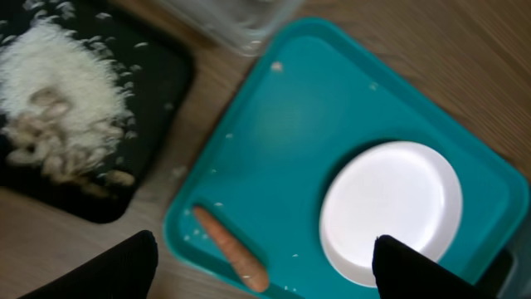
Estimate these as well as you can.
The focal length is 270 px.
- How far left or right of the fingertips is the round white plate at pixel (393, 198) (cm)?
= right: 16.0
- How far left or right should I steer the arm to line up with the teal tray at pixel (316, 110) (cm)?
= right: 5.6
- Project the fingertip-to-teal tray at pixel (316, 110) vector onto the approach axis: how long is it (cm)? Number only.
= 22.0
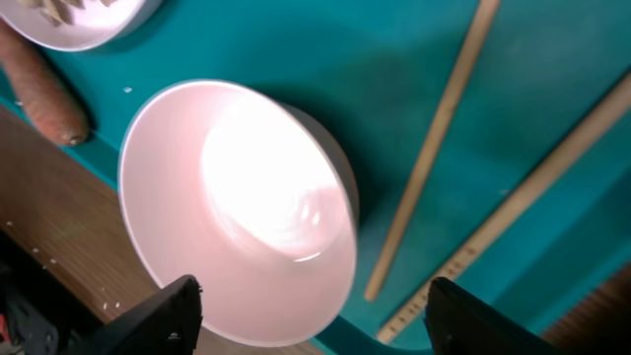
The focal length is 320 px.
- How far left or right of the fingertips is the white bowl at pixel (102, 23) (cm)?
= left: 12.5
- Project the fingertip-to-white bowl at pixel (102, 23) vector onto the approach axis: how long is it (cm)? Number only.
= 13.5
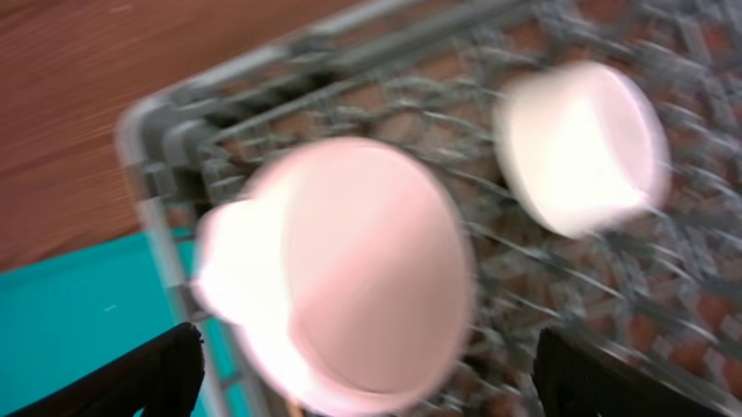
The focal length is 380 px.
- How far left or right of the fingertips is the white cup at pixel (581, 145) (cm)?
= right: 11.9
- Project the fingertip-to-white cup at pixel (581, 145) vector onto the approach axis: how long is it (cm)? Number only.
= 13.5
